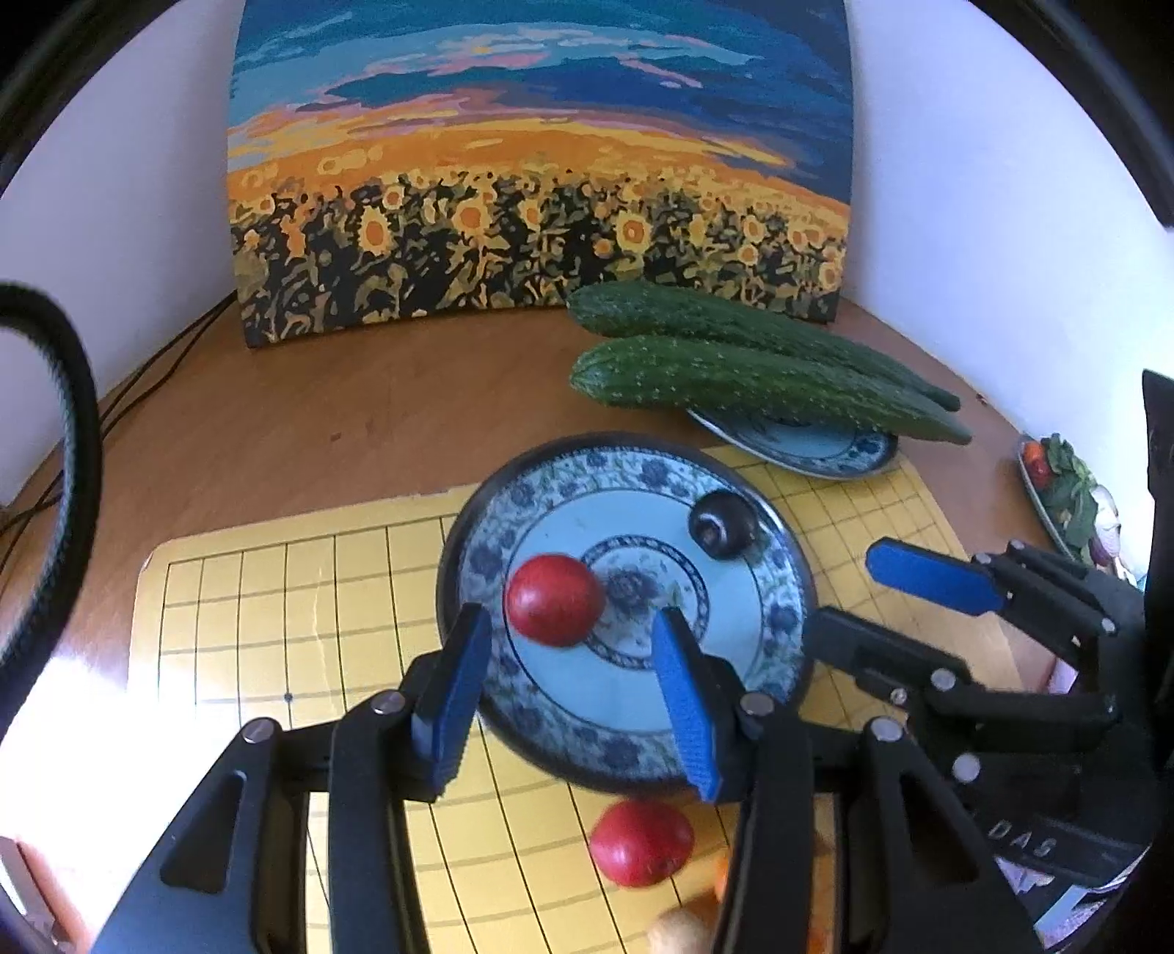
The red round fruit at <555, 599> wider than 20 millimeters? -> yes
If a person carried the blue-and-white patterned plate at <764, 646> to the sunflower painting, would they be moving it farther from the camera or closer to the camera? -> farther
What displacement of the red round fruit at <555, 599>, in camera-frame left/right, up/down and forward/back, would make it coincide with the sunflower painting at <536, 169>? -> 16 millimeters left, 242 millimeters up, 94 millimeters forward
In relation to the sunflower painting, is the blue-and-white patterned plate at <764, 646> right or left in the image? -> right
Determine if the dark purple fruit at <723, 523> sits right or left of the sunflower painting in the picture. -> right
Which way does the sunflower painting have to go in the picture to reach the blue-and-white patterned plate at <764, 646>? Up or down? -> down
